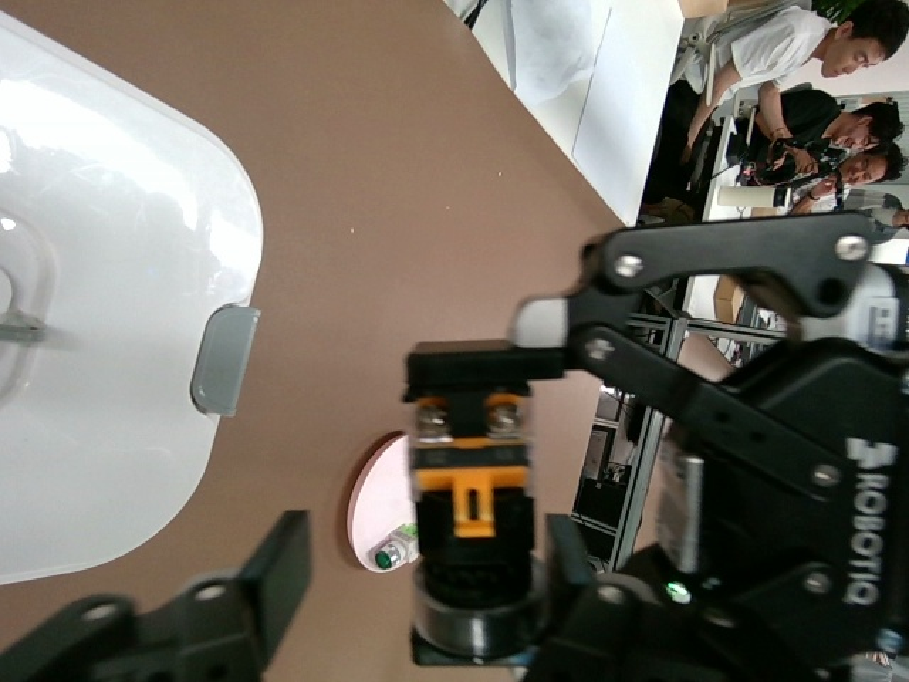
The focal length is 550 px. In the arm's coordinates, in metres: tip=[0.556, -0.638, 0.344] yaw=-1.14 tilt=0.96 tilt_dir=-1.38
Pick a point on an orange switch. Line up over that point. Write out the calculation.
Orange switch: at (473, 529)
Going straight down, the gripper lands at: (424, 555)
Error right in the image ≈ -0.005 m (measured in the arm's xy plane; from this camera angle, the point appears right of the landing spot)
Error up in the image ≈ 0.021 m
Image right, in the arm's axes = (cos(yaw), sin(yaw)) = (cos(-1.14), sin(-1.14)) = (0.418, -0.909)
Image up, in the arm's axes = (-sin(yaw), cos(yaw)) = (0.909, 0.418)
Move = error right * image right + error up * image up = -0.005 * (0.418, -0.909) + 0.021 * (0.909, 0.418) = (0.017, 0.013) m
Goal = tip + move = (0.556, -0.638) + (0.017, 0.013) = (0.573, -0.625) m
Length of the move = sqrt(0.017^2 + 0.013^2) = 0.021 m
Already lined up (within 0.02 m)? 0.021 >= 0.02, so no
